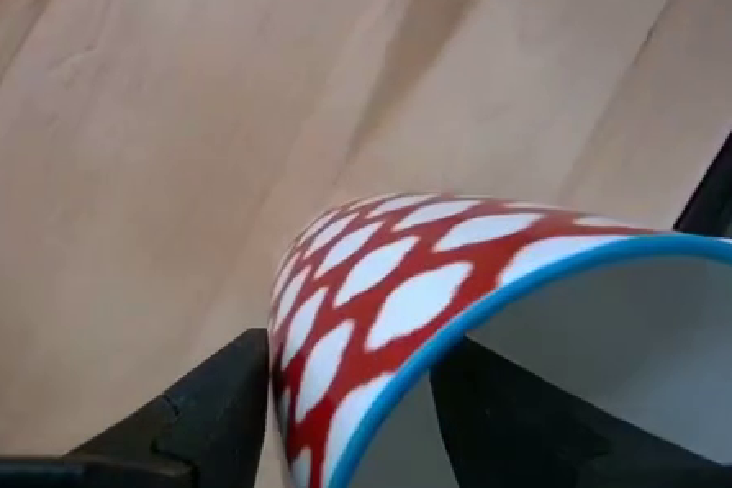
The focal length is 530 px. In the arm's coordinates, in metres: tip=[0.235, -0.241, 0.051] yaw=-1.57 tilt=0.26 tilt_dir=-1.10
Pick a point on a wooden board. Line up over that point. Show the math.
Wooden board: at (187, 99)
Where the gripper would land: (297, 279)
Error right in the picture: about -0.031 m
Error up in the picture: about 0.055 m
Picture right, in the arm's axes = (cos(yaw), sin(yaw)) = (cos(-1.57), sin(-1.57)) = (0.001, -1.000)
Picture up, in the arm's axes = (-sin(yaw), cos(yaw)) = (1.000, 0.001)
Move = error right * picture right + error up * picture up = -0.031 * (0.001, -1.000) + 0.055 * (1.000, 0.001) = (0.055, 0.031) m
Target = tip + move = (0.235, -0.241) + (0.055, 0.031) = (0.290, -0.210) m
Length of the move = sqrt(0.055^2 + 0.031^2) = 0.063 m
Already lined up (within 0.02 m)? 0.063 >= 0.02, so no
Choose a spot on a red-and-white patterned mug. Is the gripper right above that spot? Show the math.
Red-and-white patterned mug: at (505, 290)
Where the gripper would land: (297, 279)
Error right in the picture: about 0.005 m
Error up in the picture: about 0.025 m (measured in the arm's xy plane; from this camera angle, the point appears below the landing spot)
Picture right, in the arm's axes = (cos(yaw), sin(yaw)) = (cos(-1.57), sin(-1.57)) = (0.001, -1.000)
Picture up, in the arm's axes = (-sin(yaw), cos(yaw)) = (1.000, 0.001)
Move = error right * picture right + error up * picture up = 0.005 * (0.001, -1.000) + 0.025 * (1.000, 0.001) = (0.025, -0.005) m
Target = tip + move = (0.235, -0.241) + (0.025, -0.005) = (0.260, -0.246) m
Length of the move = sqrt(0.025^2 + (-0.005)^2) = 0.025 m
Lined up (within 0.02 m)? 0.025 >= 0.02, so no
